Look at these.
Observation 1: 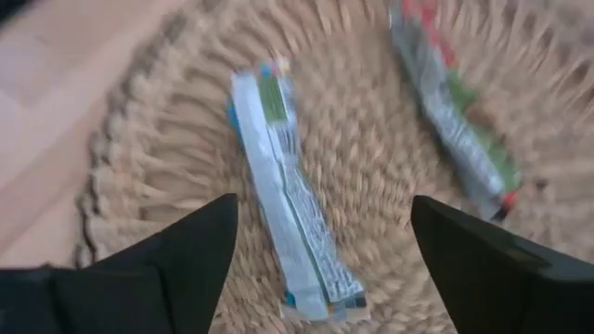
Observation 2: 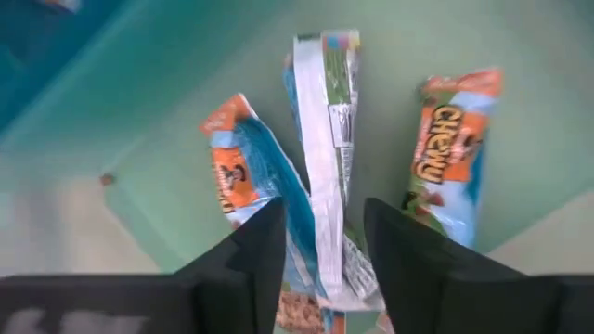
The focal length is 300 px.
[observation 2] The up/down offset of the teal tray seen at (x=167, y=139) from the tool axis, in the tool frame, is 0.3 inches up.
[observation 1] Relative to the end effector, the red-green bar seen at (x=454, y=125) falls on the right.
